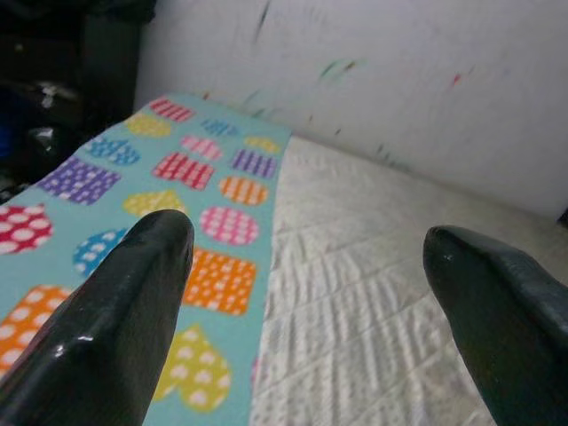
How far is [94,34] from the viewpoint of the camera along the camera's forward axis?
3.154ft

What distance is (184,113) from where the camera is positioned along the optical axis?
117.2cm

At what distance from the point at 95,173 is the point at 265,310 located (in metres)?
0.47

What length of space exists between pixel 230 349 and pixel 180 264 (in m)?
0.46

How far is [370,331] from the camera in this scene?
63.6cm

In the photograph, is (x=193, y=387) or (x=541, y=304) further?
(x=193, y=387)

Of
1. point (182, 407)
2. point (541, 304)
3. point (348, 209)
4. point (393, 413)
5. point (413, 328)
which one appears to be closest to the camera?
point (541, 304)

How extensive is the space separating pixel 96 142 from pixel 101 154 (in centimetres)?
5.4

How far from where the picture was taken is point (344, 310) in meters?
0.66

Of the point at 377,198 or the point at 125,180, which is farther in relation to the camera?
the point at 377,198

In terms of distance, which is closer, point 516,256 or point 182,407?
point 516,256

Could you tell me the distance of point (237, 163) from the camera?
101.4 centimetres

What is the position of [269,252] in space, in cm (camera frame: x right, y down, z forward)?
(-3.7, 7.9, 73.3)

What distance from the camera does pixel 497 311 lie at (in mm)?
69

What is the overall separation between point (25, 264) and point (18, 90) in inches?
29.07

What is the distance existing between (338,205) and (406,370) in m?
0.52

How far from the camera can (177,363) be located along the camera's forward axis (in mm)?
470

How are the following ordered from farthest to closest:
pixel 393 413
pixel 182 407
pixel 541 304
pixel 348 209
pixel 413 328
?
1. pixel 348 209
2. pixel 413 328
3. pixel 393 413
4. pixel 182 407
5. pixel 541 304

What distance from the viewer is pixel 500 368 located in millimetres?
71

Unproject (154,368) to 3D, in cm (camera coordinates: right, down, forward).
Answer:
(-2.8, 3.3, 7.7)

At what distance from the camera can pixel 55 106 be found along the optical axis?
1.04 metres

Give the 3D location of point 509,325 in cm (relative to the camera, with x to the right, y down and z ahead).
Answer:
(4.0, 2.0, 6.6)

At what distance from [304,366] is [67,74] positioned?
982mm
